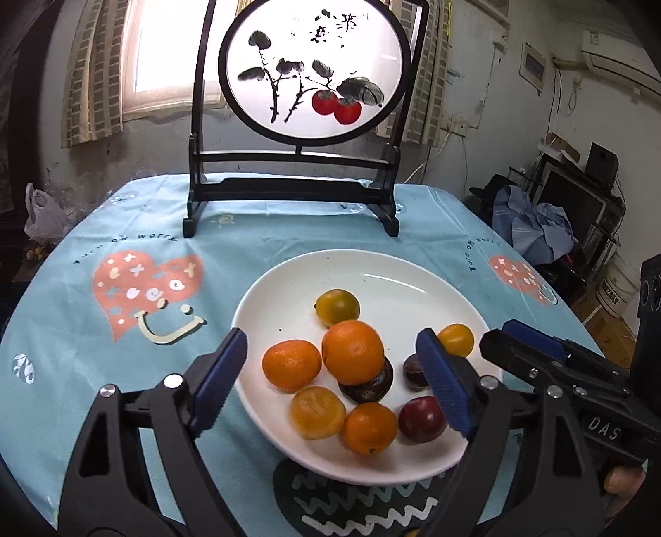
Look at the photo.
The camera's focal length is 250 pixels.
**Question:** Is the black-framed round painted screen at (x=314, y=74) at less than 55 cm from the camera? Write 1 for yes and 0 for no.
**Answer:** 1

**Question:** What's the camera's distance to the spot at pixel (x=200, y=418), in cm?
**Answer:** 6.1 cm

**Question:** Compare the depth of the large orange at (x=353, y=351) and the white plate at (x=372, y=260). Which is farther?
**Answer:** the white plate

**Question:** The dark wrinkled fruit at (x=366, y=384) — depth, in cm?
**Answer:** 17.4 cm

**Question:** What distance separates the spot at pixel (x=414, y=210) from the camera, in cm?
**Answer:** 53.3 cm

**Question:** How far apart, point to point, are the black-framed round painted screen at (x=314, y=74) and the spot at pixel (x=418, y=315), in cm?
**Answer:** 37.2 cm

